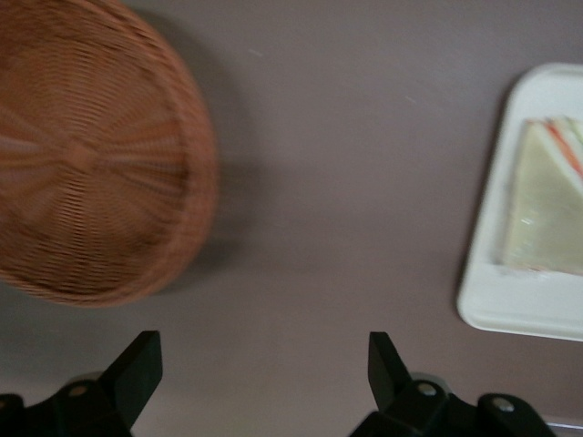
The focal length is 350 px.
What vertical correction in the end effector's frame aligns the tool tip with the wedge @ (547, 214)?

Up by 0.030 m

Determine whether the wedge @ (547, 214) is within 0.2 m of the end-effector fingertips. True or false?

False

